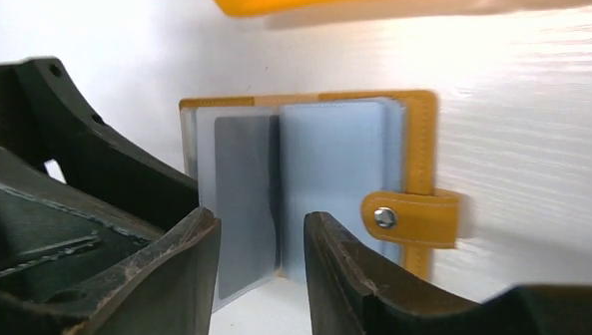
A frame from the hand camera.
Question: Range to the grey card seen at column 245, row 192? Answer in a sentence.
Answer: It's roughly 21.3 cm from the lens.

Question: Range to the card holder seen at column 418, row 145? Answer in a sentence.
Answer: It's roughly 19.4 cm from the lens.

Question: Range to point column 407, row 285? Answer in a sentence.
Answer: It's roughly 8.4 cm from the lens.

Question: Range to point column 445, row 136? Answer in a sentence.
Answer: It's roughly 18.7 cm from the lens.

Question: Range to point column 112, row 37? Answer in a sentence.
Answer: It's roughly 34.2 cm from the lens.

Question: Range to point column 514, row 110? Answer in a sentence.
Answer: It's roughly 17.0 cm from the lens.

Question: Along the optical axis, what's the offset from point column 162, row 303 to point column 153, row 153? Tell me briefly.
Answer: About 24.0 cm.

